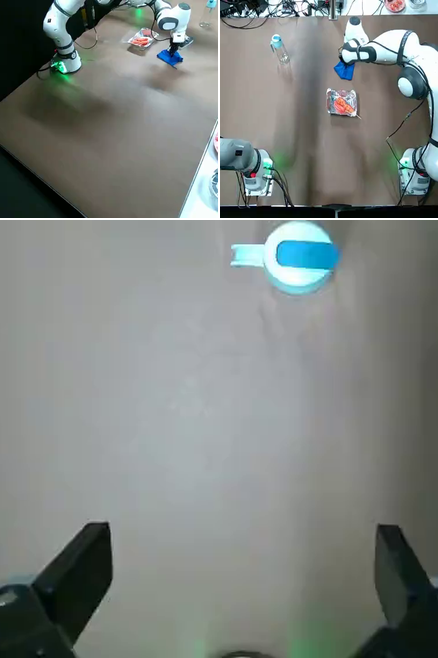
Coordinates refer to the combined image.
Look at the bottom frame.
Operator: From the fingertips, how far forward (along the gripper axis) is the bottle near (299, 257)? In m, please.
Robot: About 0.249 meters.
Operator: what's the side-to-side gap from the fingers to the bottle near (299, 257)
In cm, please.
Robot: From here, 2.9 centimeters right.
